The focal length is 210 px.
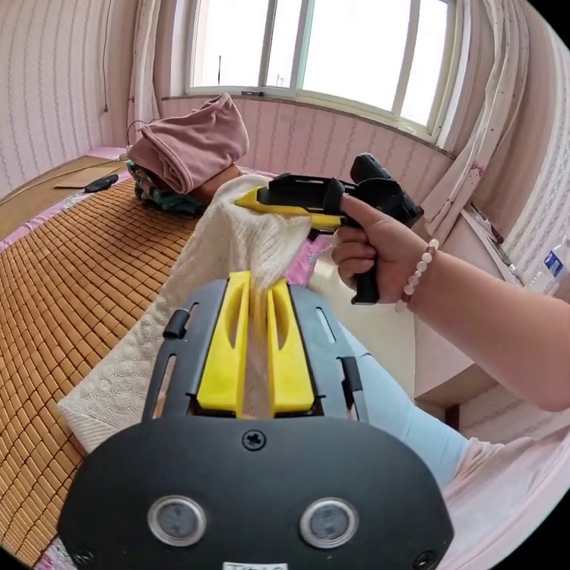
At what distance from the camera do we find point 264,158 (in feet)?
5.039

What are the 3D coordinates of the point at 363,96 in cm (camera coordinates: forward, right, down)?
(118.3, 64.2, -140.2)

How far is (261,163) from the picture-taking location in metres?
1.569

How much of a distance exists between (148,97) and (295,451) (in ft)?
7.554

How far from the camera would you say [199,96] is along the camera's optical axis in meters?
1.268

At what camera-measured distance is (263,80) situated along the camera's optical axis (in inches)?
47.40

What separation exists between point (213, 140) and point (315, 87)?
133.6 centimetres

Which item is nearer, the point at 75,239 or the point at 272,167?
the point at 75,239

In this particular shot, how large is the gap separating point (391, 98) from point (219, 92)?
1408mm

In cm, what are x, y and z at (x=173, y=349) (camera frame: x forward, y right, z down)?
(7.3, -4.2, 2.5)

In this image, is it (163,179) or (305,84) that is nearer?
(163,179)

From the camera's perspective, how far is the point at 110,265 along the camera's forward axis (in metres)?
0.434

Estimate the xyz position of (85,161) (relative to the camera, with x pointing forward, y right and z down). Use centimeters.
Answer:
(98.3, -148.4, -91.9)

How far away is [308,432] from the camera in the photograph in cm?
5.1

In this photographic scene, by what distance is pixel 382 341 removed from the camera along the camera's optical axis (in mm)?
1193

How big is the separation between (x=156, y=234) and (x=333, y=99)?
1.635 metres

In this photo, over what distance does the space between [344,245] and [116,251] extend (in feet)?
1.926

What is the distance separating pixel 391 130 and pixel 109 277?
67.65 inches

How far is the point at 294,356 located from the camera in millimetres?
78

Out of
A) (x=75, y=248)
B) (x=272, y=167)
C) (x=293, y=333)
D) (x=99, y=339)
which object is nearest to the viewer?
(x=293, y=333)

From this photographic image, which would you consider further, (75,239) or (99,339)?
(75,239)

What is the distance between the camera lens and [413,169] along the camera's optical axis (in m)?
1.258

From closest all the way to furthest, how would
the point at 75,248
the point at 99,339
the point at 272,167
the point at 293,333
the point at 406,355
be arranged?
1. the point at 293,333
2. the point at 99,339
3. the point at 75,248
4. the point at 406,355
5. the point at 272,167
